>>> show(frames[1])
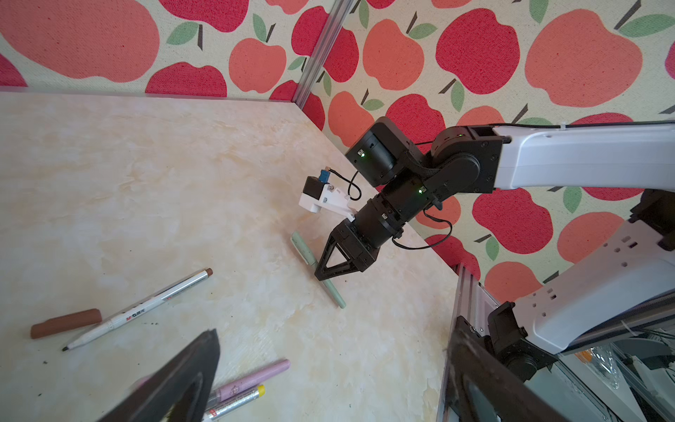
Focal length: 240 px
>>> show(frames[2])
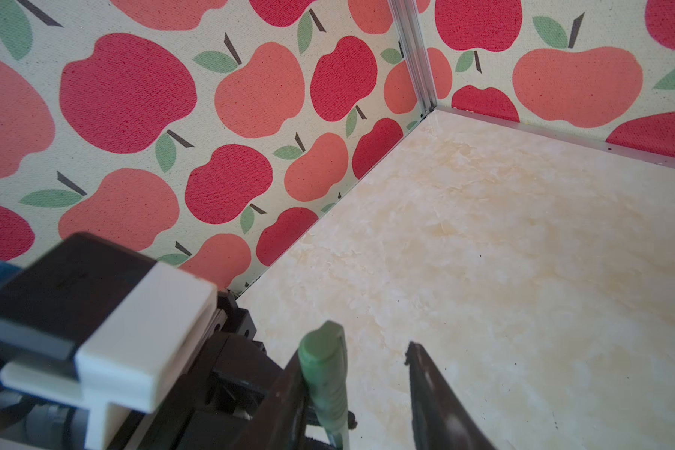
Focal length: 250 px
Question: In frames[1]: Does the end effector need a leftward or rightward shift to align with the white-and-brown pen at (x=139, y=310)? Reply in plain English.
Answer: Relative to the end effector, the white-and-brown pen at (x=139, y=310) falls on the left.

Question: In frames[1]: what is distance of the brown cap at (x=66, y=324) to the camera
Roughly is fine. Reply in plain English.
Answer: The brown cap at (x=66, y=324) appears at a camera distance of 21cm.

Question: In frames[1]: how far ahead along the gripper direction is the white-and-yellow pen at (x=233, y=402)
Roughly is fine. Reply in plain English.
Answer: Looking down the gripper's axis, the fingertips are behind the white-and-yellow pen at (x=233, y=402) by 7cm.

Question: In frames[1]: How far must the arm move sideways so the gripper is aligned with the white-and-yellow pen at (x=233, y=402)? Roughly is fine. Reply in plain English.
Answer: Measured left/right from the fingertips, the white-and-yellow pen at (x=233, y=402) sits 10cm left.

